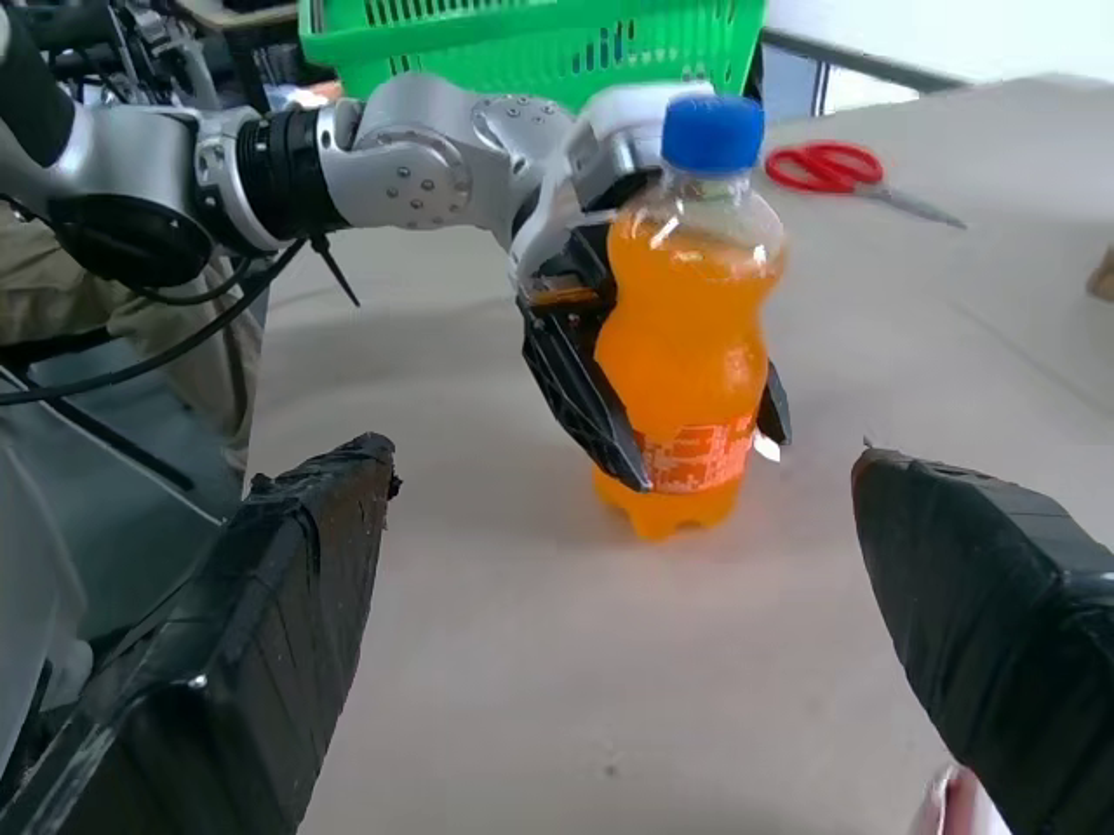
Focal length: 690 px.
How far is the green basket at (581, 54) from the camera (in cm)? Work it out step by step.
True size ≈ 35.8 cm
Endpoints: (307, 54), (751, 54)
Apparent size = 751 − 307 = 444 px
Distance = focal length × true size ÷ apparent size = 690 × 35.8 ÷ 444 = 55.6 cm
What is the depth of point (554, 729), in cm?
21.1
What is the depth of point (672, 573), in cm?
25.1
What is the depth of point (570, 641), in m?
0.234
